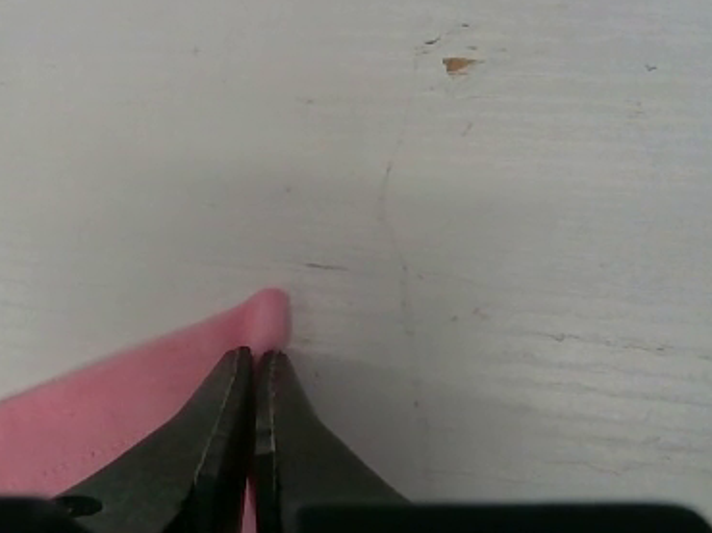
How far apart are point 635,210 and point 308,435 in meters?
0.09

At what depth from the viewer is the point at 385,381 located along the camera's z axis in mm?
150

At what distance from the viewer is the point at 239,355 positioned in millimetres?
142

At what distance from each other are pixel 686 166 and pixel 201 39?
101mm

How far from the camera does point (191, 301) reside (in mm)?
154

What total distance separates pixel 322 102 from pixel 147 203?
0.04 metres

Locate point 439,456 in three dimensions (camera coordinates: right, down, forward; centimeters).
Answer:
(1.6, 3.7, 14.7)

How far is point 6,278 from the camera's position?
0.16 m

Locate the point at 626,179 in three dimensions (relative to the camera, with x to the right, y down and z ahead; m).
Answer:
(0.052, -0.017, 0.150)

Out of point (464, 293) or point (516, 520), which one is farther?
point (464, 293)

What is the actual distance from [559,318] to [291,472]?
0.08 m

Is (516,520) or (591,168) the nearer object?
(516,520)

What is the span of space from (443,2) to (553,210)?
1.88 inches

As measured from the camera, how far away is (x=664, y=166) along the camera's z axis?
0.493ft

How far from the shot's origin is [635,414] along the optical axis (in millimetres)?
146

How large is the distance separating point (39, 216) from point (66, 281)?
0.02 metres

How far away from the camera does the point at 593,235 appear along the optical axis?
5.90 inches

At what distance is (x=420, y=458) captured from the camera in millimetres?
148

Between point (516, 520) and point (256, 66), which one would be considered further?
point (256, 66)

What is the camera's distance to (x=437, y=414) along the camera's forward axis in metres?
0.15

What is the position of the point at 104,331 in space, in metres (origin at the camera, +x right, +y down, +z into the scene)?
(-0.053, 0.014, 0.155)
